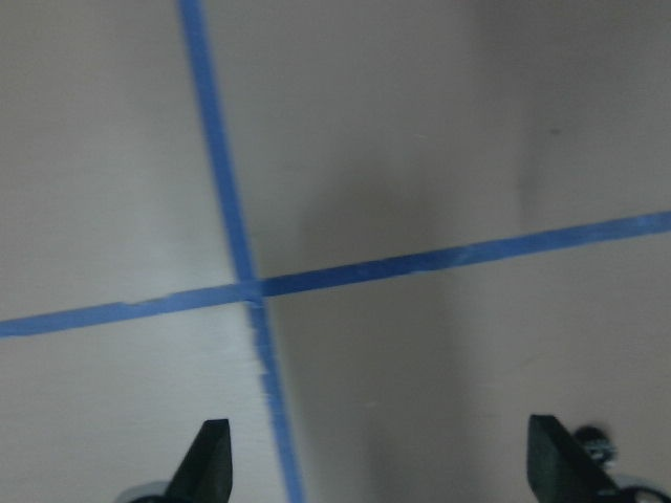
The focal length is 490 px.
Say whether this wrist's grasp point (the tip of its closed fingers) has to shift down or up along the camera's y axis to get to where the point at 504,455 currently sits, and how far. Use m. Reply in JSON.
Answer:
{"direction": "down", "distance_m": 0.052}

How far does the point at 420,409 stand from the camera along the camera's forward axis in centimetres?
25.7

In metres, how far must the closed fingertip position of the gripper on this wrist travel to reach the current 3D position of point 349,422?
0.11

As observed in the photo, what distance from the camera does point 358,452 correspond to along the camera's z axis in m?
0.27

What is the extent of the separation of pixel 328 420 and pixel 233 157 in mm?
146

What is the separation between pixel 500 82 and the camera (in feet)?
0.70

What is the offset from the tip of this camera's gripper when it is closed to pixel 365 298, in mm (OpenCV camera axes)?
(1, -35, 81)

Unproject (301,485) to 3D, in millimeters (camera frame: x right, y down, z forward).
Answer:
(-21, 130, 272)

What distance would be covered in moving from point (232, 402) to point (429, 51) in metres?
0.20

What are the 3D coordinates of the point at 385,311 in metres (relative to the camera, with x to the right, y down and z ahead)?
(0.024, 0.029, 0.243)

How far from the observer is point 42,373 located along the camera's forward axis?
258mm

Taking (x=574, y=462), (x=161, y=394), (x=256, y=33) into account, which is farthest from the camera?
(x=161, y=394)

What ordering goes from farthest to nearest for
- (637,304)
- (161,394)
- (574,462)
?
(161,394), (637,304), (574,462)

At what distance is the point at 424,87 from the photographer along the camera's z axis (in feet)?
0.70

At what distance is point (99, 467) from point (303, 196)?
0.637 feet

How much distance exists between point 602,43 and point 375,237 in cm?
12.8

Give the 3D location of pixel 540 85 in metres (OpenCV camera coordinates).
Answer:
(0.089, -0.074, 0.213)

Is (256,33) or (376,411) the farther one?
(376,411)

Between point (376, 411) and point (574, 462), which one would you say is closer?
point (574, 462)

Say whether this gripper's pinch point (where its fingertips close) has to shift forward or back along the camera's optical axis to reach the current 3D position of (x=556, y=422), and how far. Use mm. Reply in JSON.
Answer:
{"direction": "back", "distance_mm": 24}

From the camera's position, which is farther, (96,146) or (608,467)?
(608,467)

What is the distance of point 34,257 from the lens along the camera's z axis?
0.789 feet

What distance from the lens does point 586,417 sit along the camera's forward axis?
0.840 feet

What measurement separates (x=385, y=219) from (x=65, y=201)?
15.3 cm

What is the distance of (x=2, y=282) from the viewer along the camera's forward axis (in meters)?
0.24

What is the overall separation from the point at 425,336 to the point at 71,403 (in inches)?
7.59

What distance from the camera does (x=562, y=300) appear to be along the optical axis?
23.9cm
